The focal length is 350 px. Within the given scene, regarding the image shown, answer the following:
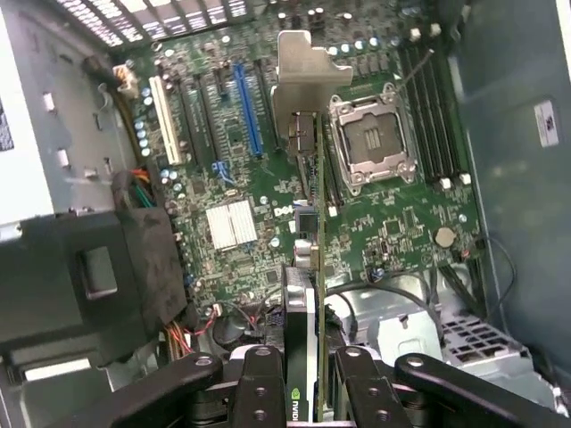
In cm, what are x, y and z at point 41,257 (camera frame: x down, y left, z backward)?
(2.4, 14.9, -21.3)

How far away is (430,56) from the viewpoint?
0.35 m

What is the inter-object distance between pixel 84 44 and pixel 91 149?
0.10 meters

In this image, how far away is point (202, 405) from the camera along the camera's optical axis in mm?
92

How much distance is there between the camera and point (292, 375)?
13.1cm

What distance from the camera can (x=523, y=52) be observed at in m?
0.25

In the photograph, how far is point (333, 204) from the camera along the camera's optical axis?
35.4cm

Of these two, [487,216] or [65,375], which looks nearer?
[65,375]

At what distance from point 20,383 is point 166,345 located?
103mm

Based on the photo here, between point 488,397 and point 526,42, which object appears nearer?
point 488,397

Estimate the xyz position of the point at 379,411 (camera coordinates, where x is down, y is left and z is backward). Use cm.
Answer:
(4.2, -2.0, -7.5)

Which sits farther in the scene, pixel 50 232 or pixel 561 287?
pixel 561 287

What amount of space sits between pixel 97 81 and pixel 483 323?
0.44 metres

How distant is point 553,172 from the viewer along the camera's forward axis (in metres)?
0.25

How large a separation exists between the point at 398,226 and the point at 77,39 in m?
0.34

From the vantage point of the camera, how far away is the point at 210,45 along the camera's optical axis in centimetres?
34.8

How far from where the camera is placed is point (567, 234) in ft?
0.79

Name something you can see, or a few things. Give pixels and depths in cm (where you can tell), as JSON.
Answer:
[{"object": "processor socket", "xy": [369, 137], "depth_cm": 35.2}, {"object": "gpu", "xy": [301, 302], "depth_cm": 13.5}, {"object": "grey metal bracket", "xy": [308, 71]}]
